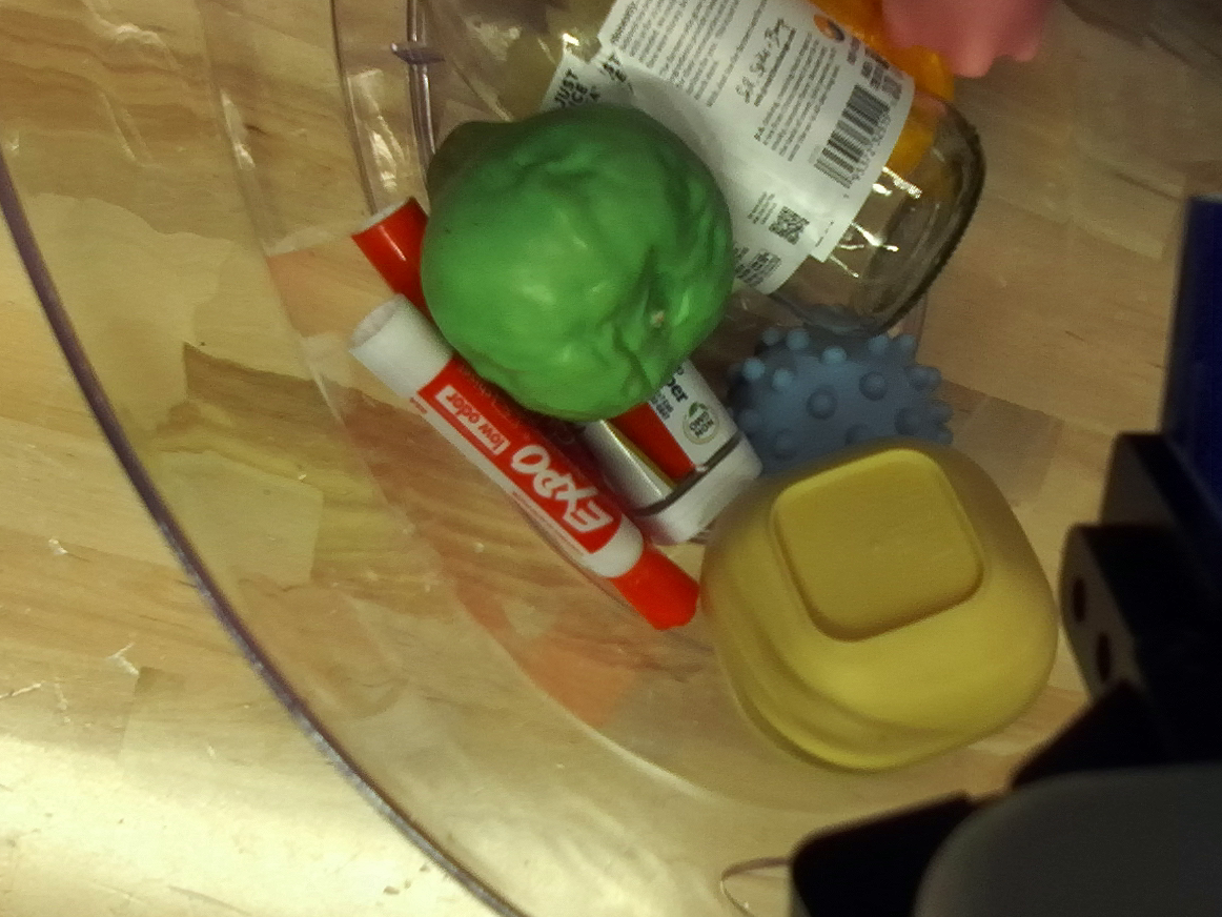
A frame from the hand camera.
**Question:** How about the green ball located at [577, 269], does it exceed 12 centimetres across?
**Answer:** No.

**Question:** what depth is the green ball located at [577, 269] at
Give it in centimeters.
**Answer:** 23.6

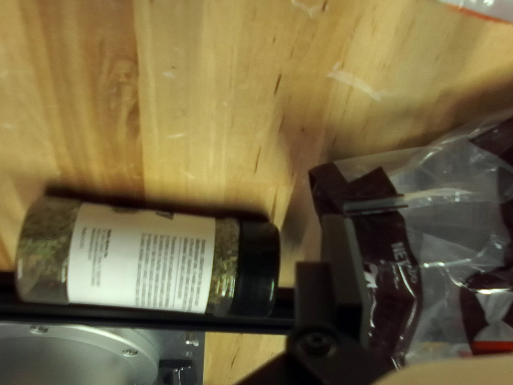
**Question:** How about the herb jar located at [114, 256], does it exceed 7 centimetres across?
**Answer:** No.

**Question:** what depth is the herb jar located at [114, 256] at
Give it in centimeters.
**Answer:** 22.7

